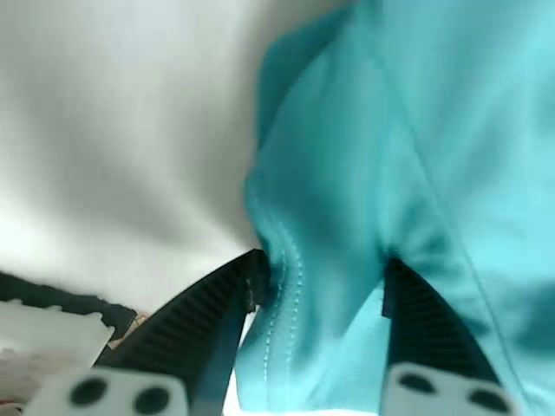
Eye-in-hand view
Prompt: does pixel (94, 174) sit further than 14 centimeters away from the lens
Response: No

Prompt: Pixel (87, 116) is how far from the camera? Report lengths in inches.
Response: 3.8 inches

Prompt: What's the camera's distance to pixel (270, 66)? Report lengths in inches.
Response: 3.3 inches

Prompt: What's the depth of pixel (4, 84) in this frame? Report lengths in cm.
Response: 9.6 centimeters

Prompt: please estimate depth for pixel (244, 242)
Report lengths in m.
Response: 0.111 meters

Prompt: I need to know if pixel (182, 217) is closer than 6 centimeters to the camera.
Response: No

